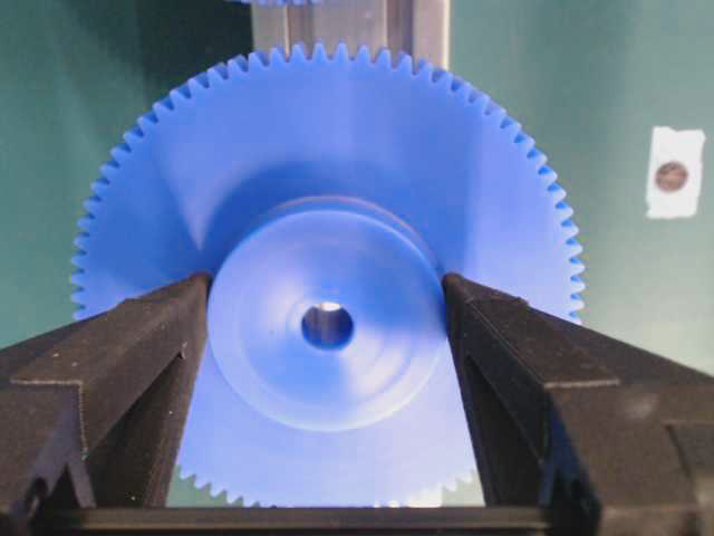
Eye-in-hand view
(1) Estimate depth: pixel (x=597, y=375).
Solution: Around 10.0 centimetres
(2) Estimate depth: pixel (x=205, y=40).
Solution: Around 23.7 centimetres
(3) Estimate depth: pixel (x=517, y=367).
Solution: Around 11.2 centimetres
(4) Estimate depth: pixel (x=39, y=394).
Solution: Around 9.2 centimetres
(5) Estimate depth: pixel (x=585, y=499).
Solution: Around 8.2 centimetres
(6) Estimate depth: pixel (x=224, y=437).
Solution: Around 17.2 centimetres
